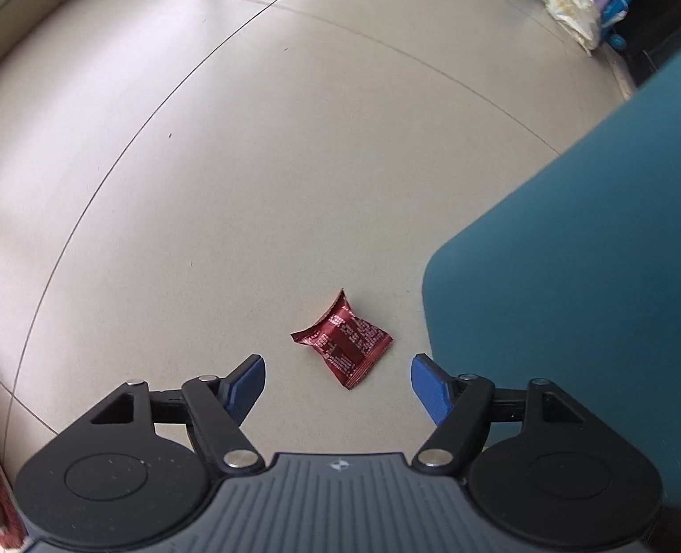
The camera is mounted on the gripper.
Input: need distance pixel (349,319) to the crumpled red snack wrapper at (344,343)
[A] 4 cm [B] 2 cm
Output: [B]
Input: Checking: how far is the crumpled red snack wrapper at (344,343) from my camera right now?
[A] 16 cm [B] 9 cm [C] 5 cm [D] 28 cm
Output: [D]
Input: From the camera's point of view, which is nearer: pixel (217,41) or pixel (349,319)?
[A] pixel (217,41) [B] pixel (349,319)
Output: [B]
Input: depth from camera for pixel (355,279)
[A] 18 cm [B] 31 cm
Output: [B]
